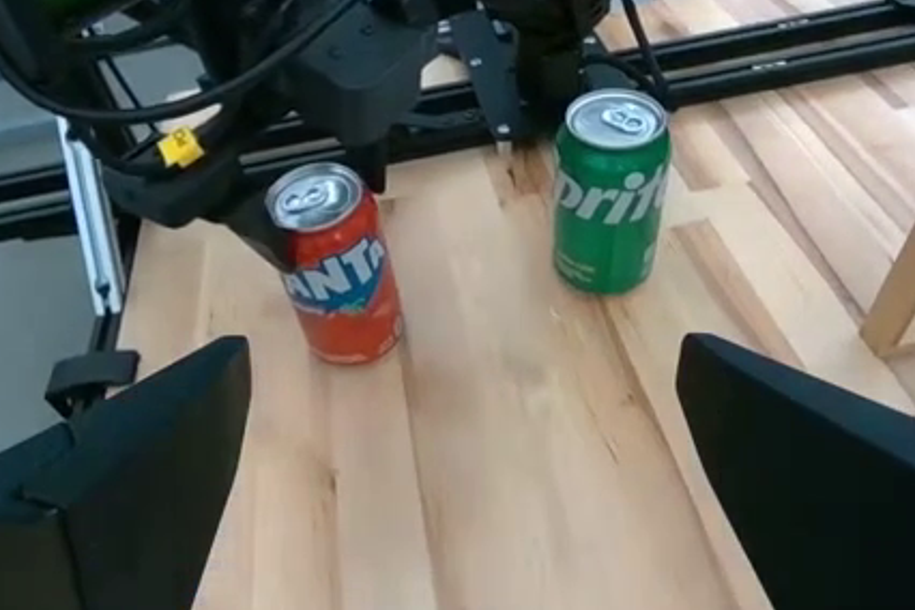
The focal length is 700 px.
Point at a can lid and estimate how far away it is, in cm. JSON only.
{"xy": [615, 117], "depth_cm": 39.2}
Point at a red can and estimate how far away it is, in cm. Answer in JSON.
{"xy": [342, 288], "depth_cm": 38.9}
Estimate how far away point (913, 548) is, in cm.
6.3
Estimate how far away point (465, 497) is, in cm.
37.6
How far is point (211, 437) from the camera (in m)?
0.090
